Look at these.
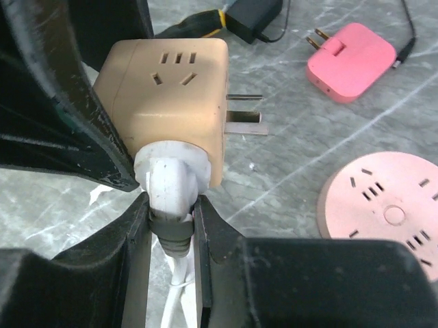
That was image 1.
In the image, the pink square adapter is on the right.
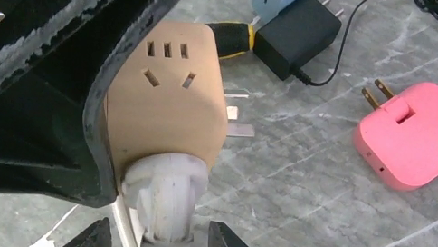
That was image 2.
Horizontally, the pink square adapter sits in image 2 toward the right.
